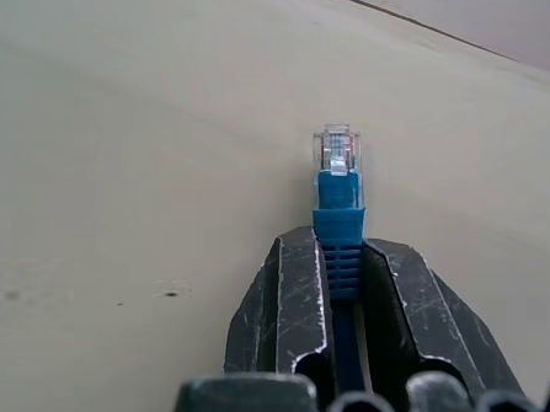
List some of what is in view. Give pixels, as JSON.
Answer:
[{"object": "blue cable", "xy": [337, 209]}]

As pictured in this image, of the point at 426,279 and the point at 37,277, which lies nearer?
the point at 426,279

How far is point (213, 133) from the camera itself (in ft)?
0.402

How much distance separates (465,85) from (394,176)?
0.141 feet

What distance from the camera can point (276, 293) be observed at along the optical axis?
0.261 feet

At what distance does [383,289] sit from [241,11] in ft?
0.333

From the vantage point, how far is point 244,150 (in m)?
0.120

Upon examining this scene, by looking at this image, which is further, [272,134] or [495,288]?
[272,134]

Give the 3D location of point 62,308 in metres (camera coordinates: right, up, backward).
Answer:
(-0.045, -0.022, -0.104)

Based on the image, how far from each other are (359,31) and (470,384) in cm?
11.5

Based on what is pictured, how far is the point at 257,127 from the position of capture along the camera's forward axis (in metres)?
0.124

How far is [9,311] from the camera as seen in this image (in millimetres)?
104

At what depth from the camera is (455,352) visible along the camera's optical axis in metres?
0.062

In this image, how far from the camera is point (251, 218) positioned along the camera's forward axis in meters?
0.109

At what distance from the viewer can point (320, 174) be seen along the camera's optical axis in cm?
11.1

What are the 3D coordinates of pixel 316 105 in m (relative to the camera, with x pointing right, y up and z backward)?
(0.011, 0.027, -0.130)

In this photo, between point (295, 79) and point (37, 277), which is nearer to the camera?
point (37, 277)

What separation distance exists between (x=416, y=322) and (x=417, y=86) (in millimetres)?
87
